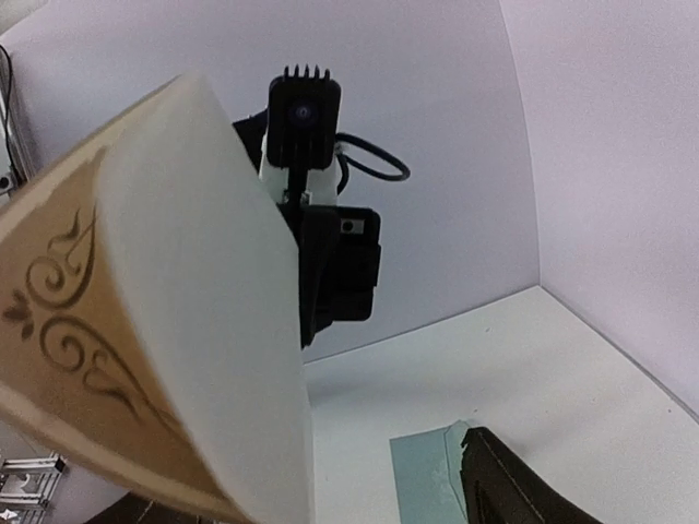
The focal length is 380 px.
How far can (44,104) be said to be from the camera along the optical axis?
563 millimetres

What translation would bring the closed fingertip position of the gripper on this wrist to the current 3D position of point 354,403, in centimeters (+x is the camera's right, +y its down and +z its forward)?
(2.5, 22.2, 60.4)

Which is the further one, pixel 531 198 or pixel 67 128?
pixel 531 198

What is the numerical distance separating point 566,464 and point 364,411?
37.8 centimetres

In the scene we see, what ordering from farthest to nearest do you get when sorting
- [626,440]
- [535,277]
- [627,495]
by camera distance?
[535,277] > [626,440] > [627,495]

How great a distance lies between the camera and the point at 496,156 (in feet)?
2.434

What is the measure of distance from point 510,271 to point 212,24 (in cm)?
84.3

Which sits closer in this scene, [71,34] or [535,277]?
[71,34]

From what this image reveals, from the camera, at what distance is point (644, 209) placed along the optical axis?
465 mm

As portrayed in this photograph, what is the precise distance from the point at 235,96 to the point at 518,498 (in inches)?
28.07

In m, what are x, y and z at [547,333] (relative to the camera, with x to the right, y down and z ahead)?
(0.436, 0.150, 0.705)

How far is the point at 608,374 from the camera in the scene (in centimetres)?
54.4

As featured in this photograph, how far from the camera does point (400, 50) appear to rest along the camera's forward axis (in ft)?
2.099

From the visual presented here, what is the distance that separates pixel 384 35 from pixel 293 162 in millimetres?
577

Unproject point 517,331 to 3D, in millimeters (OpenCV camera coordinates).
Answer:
(380, 149, 746)

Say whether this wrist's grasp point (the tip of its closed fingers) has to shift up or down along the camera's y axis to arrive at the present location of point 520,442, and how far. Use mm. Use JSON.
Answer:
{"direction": "down", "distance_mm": 232}

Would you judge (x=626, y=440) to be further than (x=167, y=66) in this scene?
No

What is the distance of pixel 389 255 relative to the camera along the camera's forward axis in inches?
31.09

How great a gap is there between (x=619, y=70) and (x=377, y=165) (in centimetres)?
48.0

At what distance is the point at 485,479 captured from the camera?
8.0cm

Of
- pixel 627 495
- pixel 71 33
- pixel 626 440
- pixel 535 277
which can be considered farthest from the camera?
pixel 535 277

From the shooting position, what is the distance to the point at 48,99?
1.843ft

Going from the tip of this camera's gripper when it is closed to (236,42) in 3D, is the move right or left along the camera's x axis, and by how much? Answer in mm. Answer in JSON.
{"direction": "left", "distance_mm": 194}

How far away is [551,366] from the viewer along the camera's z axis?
621 mm

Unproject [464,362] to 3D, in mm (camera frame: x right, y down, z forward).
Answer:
(248, 202, 712)

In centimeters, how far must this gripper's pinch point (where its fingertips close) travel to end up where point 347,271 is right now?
14.4

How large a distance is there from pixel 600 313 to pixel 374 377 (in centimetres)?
50.1
